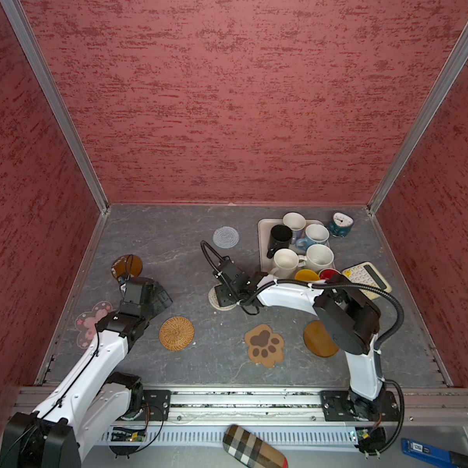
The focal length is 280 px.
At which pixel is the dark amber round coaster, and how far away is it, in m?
(122, 265), 1.057 m
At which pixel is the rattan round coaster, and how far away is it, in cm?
(176, 333), 88.6 cm
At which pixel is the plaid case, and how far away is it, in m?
(240, 442), 0.678 m
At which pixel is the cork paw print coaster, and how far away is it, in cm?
(265, 346), 85.9 cm
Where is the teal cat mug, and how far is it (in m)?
(341, 223), 1.120 m
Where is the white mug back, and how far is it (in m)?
(294, 220), 1.096 m
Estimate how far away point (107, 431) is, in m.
0.73
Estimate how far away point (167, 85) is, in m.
0.87
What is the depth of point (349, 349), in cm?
53.4
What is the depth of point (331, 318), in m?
0.51
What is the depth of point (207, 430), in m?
0.73
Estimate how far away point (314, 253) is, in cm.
98.9
